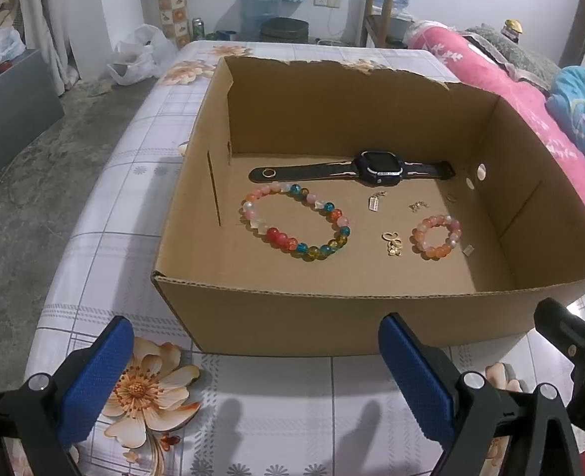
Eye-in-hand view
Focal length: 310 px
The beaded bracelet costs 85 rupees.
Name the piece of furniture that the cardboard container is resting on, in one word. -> Table
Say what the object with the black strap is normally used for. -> It is worn on the wrist to tell the time.
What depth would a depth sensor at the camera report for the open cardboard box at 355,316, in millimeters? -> 132 millimetres
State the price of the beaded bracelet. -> 85 rupees
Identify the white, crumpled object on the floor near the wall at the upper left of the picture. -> It is a plastic bag.
